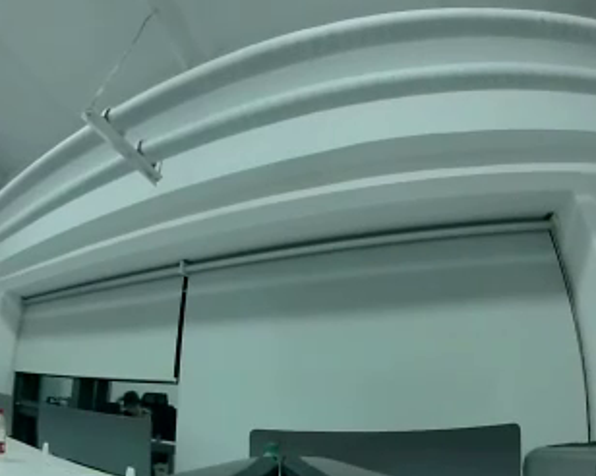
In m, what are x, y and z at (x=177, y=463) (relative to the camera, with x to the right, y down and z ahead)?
(-0.551, 1.002, 0.999)

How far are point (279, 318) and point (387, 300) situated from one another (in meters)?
0.464

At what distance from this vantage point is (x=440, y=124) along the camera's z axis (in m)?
1.124

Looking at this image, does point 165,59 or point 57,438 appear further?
point 165,59

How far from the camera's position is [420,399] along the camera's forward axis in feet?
3.022

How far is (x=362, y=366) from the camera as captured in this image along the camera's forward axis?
1038 mm

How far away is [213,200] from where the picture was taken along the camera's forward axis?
1.396 metres

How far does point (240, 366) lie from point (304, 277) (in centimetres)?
48.7

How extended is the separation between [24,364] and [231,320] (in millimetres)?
1938

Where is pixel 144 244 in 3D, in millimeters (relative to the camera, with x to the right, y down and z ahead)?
(-782, 9, 1397)

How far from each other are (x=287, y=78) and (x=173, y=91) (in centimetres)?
86.6

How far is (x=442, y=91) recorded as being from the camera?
3.049ft

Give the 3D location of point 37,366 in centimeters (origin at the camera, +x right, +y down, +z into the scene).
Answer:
(-192.2, 84.0, 153.6)

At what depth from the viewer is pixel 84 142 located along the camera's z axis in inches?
41.04

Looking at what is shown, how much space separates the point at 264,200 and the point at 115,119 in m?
0.682

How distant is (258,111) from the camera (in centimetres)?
102.6

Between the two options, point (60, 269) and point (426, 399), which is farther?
point (60, 269)

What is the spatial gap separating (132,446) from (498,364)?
142.8 cm

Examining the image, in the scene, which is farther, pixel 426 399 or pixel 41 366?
pixel 41 366

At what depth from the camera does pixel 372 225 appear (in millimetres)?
1245

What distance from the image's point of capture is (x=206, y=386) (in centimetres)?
115.7
